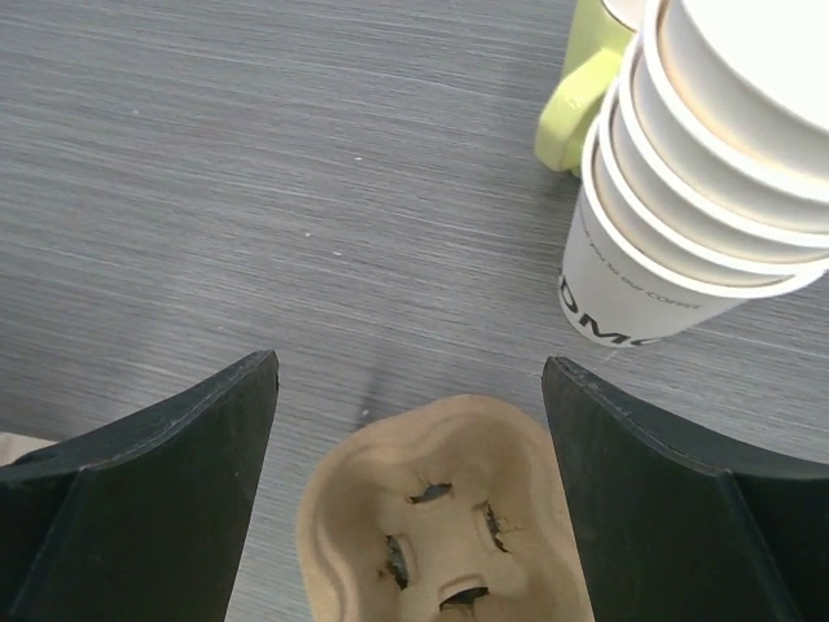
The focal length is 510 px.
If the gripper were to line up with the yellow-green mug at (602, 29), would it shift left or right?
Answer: right
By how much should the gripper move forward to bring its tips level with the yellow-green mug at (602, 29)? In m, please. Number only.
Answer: 0.129
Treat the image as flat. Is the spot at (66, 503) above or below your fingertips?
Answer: below
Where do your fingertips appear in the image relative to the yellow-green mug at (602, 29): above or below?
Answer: below
